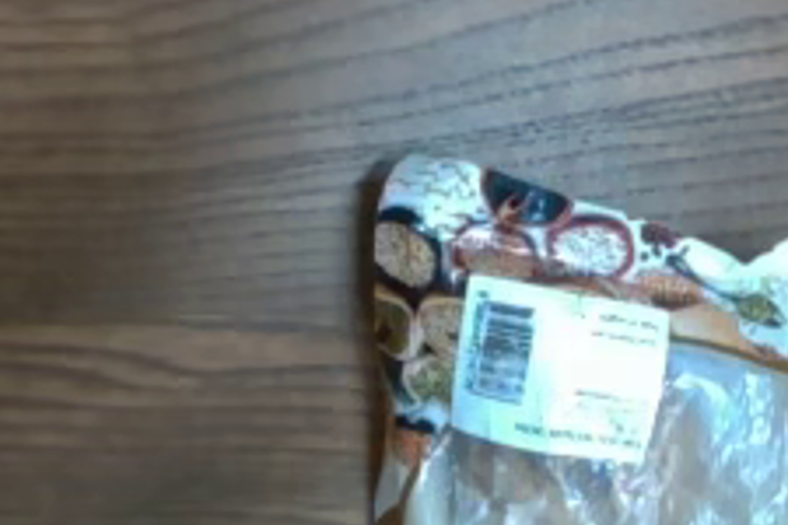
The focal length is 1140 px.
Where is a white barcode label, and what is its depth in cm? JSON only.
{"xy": [562, 362], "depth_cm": 27.0}
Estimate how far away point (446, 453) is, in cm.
28.3
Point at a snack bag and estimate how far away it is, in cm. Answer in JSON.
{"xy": [639, 386], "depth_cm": 27.0}
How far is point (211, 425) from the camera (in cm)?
31.0
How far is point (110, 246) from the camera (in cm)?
30.5
